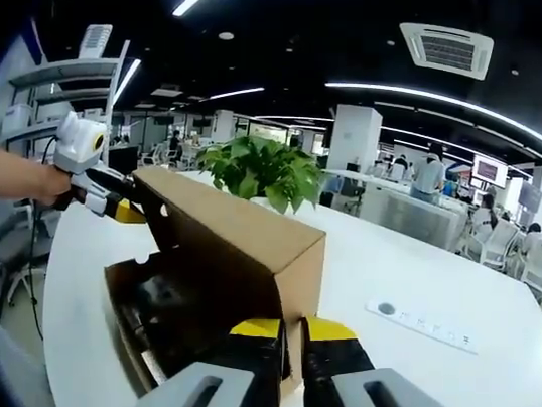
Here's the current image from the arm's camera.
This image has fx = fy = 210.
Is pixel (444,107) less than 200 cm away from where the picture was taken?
No
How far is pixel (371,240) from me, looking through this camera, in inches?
28.5 in
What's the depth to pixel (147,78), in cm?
405.5 cm
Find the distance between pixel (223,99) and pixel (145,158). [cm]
284.6 cm
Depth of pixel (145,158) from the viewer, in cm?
442.7 cm
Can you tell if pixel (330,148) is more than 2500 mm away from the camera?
Yes
